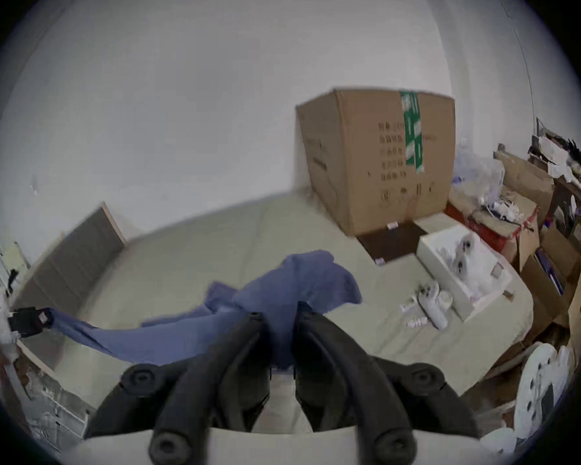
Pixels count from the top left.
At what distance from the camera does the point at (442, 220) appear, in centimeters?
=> 63.5 centimeters.
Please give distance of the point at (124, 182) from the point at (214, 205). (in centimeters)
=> Roughly 70.6 centimeters.
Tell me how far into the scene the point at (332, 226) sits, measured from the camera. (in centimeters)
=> Depth: 76.0 centimeters.
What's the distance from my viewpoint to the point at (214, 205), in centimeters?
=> Depth: 114.6 centimeters.
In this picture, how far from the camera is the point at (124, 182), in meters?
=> Estimated at 0.918 meters.
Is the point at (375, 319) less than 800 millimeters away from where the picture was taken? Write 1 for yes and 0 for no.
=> 1
